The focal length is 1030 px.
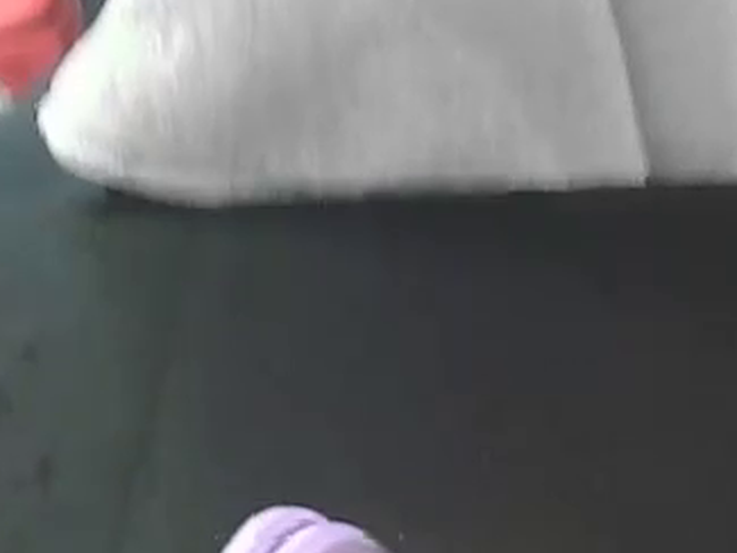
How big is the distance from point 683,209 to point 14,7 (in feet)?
3.612

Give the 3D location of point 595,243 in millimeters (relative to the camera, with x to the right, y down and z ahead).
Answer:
(70, -10, 329)

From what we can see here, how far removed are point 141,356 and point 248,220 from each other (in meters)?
0.065

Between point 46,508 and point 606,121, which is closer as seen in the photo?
point 46,508

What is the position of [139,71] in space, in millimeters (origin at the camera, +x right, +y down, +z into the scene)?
(-81, -73, 368)

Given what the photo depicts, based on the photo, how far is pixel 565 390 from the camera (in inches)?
11.27

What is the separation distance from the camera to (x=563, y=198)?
0.345m

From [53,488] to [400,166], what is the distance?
0.539 ft

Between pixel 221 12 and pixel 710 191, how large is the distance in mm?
172

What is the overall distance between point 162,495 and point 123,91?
168 millimetres

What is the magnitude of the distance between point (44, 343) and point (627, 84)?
0.693 ft

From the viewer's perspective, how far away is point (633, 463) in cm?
26.9

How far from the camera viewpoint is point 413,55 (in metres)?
0.350

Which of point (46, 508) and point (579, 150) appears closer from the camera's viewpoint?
point (46, 508)

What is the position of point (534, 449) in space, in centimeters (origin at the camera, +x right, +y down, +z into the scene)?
(4.4, 4.6, 27.2)

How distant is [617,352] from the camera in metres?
0.296

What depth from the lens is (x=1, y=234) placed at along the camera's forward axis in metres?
0.340

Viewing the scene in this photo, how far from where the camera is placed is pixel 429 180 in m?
0.364

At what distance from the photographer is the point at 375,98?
0.355 m

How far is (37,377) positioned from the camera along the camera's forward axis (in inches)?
11.57
